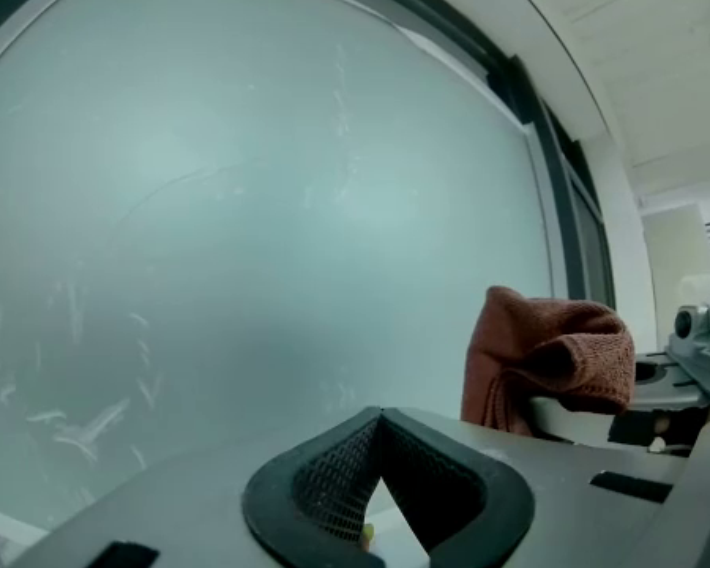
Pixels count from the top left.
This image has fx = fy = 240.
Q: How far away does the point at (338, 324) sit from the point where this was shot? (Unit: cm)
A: Approximately 32.4 centimetres.
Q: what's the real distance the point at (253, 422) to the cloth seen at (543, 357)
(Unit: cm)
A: Around 30.2 centimetres.
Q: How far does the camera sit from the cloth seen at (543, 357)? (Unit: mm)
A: I'd say 99 millimetres.
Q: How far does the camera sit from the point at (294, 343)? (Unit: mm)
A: The camera is 294 millimetres from the point at (294, 343).
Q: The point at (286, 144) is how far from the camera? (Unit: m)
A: The camera is 0.324 metres from the point at (286, 144).
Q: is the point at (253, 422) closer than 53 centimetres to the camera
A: Yes.
